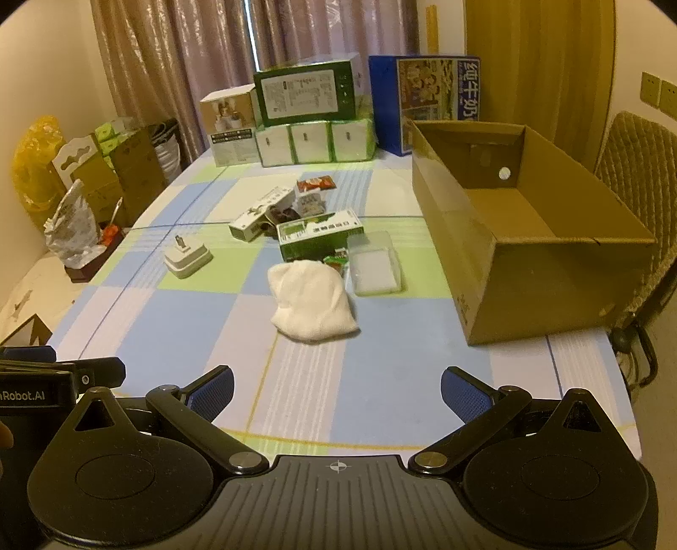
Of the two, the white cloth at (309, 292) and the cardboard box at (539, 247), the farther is the white cloth.
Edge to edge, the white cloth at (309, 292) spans 73 millimeters.
